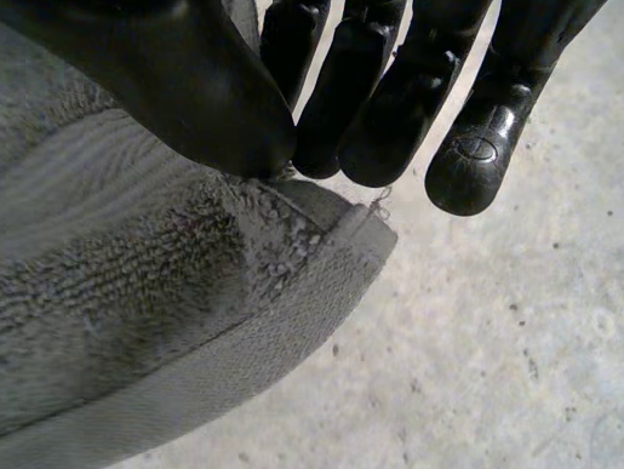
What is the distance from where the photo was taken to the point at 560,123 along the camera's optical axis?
2.396 feet

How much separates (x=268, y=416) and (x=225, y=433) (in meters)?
0.047

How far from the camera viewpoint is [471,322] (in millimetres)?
602

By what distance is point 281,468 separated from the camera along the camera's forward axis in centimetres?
50.8

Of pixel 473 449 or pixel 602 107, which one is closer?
pixel 473 449

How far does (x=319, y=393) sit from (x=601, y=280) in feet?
1.414

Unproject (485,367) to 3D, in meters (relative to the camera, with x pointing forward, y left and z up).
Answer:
(0.590, -0.213, -0.163)

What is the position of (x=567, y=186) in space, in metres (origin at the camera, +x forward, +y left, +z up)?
(0.699, -0.377, 0.072)

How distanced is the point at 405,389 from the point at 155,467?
281mm

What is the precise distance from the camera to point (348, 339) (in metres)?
0.561

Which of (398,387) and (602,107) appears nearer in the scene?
(398,387)

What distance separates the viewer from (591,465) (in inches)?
23.02

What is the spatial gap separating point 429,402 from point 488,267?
19.3 centimetres

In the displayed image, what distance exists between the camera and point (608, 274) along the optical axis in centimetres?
67.0

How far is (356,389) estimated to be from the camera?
549 millimetres

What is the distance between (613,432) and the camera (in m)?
0.603

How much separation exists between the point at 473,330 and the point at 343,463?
0.735 feet

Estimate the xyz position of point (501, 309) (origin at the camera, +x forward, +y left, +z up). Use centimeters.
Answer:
(61.7, -24.3, -9.6)

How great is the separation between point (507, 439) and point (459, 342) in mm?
122

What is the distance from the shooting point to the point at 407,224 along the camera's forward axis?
24.46 inches
